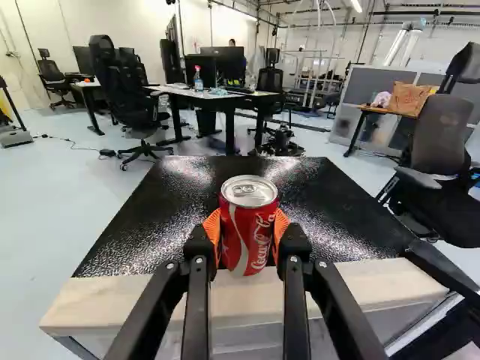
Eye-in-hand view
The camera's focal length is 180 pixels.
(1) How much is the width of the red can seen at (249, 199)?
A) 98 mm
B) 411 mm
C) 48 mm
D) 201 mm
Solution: C
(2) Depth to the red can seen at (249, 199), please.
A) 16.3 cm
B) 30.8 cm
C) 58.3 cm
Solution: A
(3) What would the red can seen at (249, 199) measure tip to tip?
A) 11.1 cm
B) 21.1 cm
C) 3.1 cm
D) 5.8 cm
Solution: A
